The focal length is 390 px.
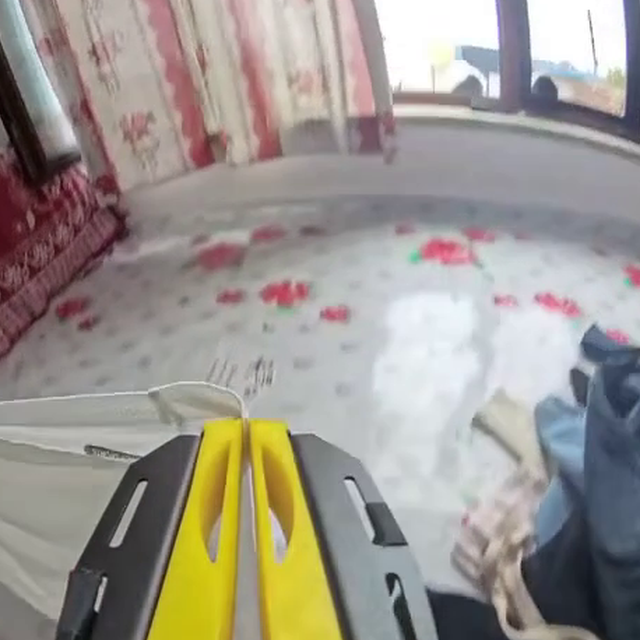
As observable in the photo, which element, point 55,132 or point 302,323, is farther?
point 55,132

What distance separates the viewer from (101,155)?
5.287 ft

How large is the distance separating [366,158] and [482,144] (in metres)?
0.484

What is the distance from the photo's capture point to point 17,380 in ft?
3.101

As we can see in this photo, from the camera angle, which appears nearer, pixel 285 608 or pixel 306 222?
pixel 285 608

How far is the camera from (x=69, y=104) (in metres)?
1.456

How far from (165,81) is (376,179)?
3.114 feet

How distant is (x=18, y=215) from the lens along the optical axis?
4.040 feet

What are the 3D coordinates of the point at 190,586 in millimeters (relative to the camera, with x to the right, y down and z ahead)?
(-22, 47, 56)

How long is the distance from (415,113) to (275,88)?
54.4 centimetres

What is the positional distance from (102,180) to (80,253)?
40.7 cm

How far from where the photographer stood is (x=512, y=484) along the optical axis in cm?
62.2

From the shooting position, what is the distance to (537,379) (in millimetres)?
864

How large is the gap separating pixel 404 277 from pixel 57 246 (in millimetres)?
1321

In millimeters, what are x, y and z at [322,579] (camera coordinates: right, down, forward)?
(2, 47, 63)

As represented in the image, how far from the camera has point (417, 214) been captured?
5.426 feet

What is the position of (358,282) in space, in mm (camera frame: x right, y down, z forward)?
(117, -113, 1222)

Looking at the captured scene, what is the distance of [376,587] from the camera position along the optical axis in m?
0.062

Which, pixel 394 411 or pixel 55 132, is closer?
pixel 394 411

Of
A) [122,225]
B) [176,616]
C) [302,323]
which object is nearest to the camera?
[176,616]

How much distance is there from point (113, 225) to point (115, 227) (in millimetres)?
10

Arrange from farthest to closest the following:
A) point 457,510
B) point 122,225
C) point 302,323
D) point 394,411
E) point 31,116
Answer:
1. point 122,225
2. point 31,116
3. point 302,323
4. point 394,411
5. point 457,510

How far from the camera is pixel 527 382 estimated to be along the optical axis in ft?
2.805
